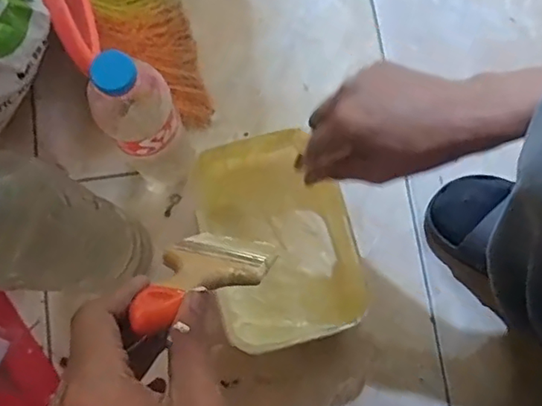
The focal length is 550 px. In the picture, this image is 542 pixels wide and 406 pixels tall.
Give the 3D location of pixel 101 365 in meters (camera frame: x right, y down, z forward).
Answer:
(-0.073, 0.070, 0.239)

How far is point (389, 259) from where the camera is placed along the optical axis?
0.588 m

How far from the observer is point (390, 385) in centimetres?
57.1

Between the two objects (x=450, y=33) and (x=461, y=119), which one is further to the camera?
(x=450, y=33)

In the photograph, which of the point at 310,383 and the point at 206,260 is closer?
the point at 206,260

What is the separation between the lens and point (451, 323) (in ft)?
1.886

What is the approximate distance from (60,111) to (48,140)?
35 millimetres

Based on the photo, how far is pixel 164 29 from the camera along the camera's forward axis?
2.029ft

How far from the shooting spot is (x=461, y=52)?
0.640 metres

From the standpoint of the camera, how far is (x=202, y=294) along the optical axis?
0.959 ft

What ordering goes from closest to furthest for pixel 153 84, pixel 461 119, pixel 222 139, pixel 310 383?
1. pixel 461 119
2. pixel 153 84
3. pixel 310 383
4. pixel 222 139

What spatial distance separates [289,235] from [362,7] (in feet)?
0.938

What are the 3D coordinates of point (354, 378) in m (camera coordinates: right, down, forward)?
(0.088, 0.183, 0.571)

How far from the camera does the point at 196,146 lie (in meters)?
0.620

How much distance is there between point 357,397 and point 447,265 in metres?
0.170

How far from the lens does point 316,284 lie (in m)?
0.574

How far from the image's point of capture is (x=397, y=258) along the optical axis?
0.589 metres

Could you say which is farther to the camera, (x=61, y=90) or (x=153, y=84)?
(x=61, y=90)

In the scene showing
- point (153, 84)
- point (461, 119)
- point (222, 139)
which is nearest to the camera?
point (461, 119)

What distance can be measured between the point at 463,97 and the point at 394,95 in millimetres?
46

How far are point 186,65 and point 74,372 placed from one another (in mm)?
445

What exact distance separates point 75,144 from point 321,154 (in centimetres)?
30.1

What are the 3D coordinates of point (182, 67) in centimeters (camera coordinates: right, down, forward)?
(-9.9, -15.1, 61.6)
